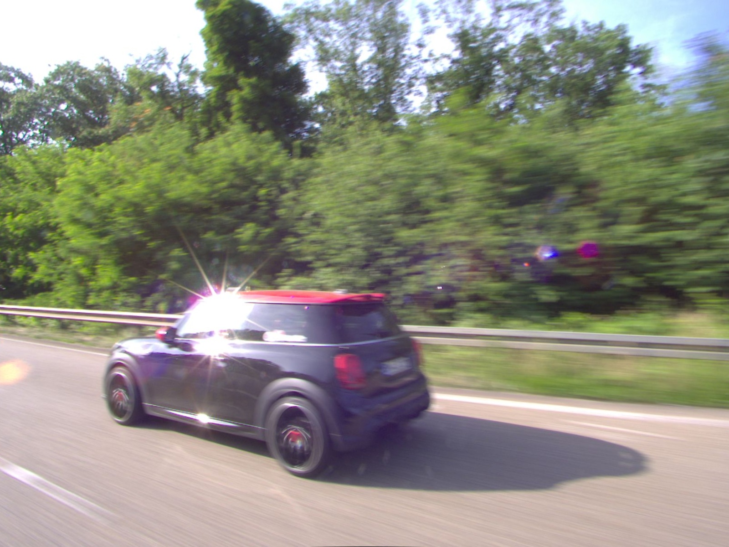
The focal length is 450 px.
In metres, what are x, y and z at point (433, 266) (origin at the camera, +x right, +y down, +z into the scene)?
(1.73, -0.16, 11.12)

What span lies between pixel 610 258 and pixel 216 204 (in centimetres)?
1457

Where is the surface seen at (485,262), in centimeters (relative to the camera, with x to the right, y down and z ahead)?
(316, -27, 1171)

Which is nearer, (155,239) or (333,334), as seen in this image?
(333,334)

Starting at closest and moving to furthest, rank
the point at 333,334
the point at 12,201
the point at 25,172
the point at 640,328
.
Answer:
the point at 333,334
the point at 640,328
the point at 12,201
the point at 25,172

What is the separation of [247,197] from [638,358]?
15.0 m

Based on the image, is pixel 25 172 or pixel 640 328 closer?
pixel 640 328

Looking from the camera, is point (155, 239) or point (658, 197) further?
point (155, 239)

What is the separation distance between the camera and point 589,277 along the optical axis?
1127 cm

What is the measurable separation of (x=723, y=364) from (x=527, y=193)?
22.0 feet

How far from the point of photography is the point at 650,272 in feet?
36.0

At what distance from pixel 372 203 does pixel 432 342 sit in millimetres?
10304

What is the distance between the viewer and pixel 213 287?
15.7 m

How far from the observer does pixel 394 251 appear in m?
12.6

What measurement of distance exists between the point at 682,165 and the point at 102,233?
56.4 ft

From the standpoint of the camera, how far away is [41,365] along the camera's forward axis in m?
8.25

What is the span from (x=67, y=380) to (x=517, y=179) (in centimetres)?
1143

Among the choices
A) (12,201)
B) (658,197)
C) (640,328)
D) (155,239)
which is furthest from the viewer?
(12,201)

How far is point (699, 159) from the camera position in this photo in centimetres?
1012

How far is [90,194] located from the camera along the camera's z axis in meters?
17.2

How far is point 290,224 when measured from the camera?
16032 millimetres

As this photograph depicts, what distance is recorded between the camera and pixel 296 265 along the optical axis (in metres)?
16.3

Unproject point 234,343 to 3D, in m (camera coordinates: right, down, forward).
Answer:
(-1.18, 0.61, 4.06)
